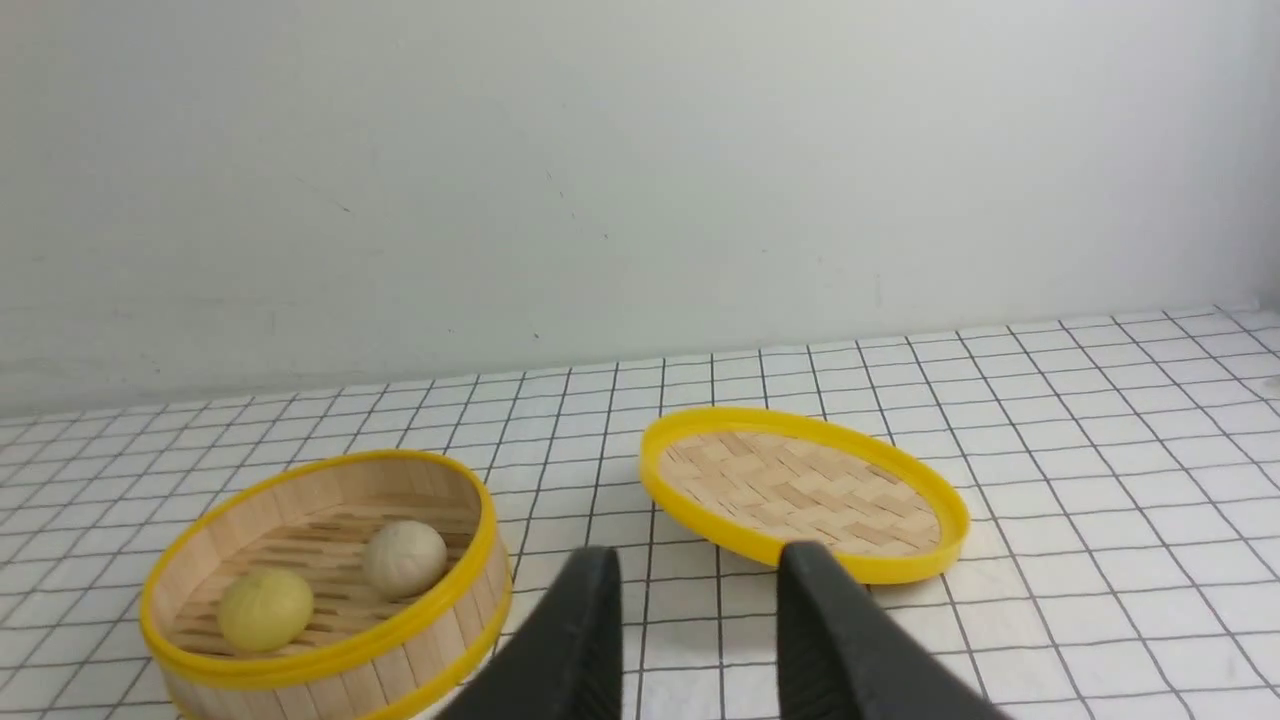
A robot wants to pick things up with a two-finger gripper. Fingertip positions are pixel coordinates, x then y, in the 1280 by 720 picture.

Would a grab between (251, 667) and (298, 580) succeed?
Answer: Yes

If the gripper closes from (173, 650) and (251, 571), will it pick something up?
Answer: No

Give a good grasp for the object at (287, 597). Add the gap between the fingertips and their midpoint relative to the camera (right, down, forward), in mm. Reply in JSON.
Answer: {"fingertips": [[207, 648], [331, 593]], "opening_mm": 76, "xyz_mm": [-244, 153, 574]}

